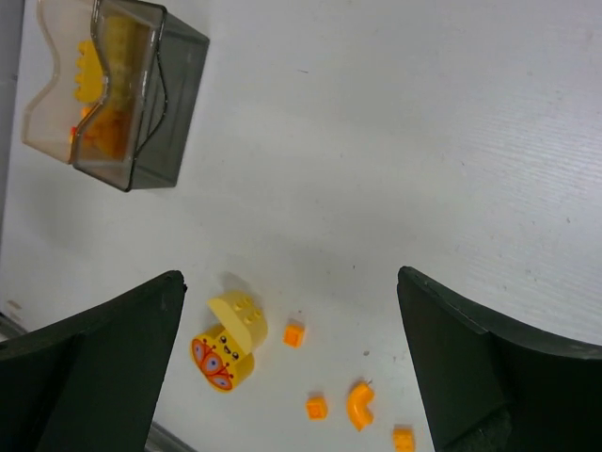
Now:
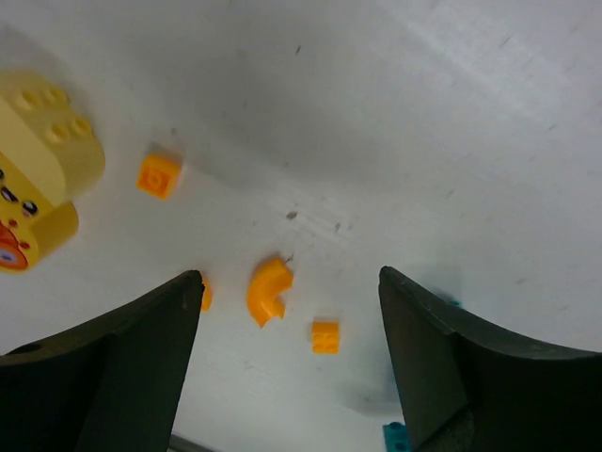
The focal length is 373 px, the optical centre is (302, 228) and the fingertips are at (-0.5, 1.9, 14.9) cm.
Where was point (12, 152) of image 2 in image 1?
[230, 329]
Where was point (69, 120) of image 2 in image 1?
[253, 311]
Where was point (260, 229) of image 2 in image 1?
[350, 363]
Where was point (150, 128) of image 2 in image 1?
[289, 311]
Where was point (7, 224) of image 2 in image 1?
[225, 365]
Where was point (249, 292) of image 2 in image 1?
[348, 405]
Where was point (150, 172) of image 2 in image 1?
[289, 334]
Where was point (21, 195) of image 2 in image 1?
[232, 349]
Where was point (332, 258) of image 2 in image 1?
[395, 380]
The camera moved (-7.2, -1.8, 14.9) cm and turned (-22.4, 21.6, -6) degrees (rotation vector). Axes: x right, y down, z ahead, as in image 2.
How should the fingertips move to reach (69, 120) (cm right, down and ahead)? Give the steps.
In image 1: (253, 311)
Lens distortion: small, but the parallax is too slight for a reliable depth
Depth by eye ≈ 16.6 cm
Right of the camera ≈ -10.5 cm
Down from the camera ≈ -4.9 cm
From the fingertips = (right, down, depth) − fingertips = (-10.5, -4.9, 16.6) − (-0.5, 1.9, 14.9) = (-10.0, -6.8, 1.7) cm
Between the fingers? no
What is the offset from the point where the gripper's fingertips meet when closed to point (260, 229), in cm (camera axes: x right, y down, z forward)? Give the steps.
In image 1: (350, 363)
Lens distortion: small
Without the rotation = (350, 363) rotated by (22.4, -21.6, 6) degrees = (200, 208)
Shift in x = 200 − 260 = -60 px
Pixels from centre = 200 − 302 = -102 px
Depth = (focal length × move right − pixels from centre × move ahead) / shift = (373 × (-7.2) − (-102) × 14.9) / (-60) = (-2685.6 − (-1519.8)) / (-60) = -1165.8 / (-60) = 19.4 cm
Right of the camera = (x − centre x) × depth / focal length = (260 − 302) × 19.4 / 373 = -2.2 cm
Down from the camera = (y − centre y) × depth / focal length = (229 − 228) × 19.4 / 373 = 0.1 cm
From the fingertips = (right, down, depth) − fingertips = (-2.2, 0.1, 19.4) − (-0.5, 1.9, 14.9) = (-1.7, -1.8, 4.5) cm
Between the fingers? no
